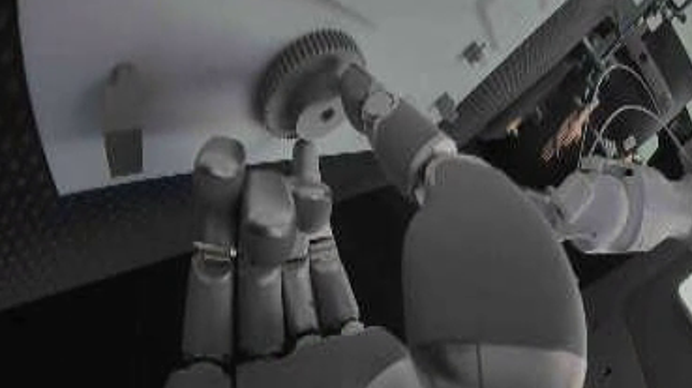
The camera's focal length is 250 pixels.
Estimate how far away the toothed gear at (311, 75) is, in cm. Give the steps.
Actual size ≈ 5.7 cm
Edges: (286, 137), (330, 29)
Apparent size = √((330 - 286)² + (137 - 29)²) = 117 px
Depth = focal length · actual size / apparent size = 250 · 5.7 / 117 = 12.2 cm
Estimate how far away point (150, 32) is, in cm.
6.2
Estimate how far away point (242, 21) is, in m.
0.083
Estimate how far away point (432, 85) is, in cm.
23.4
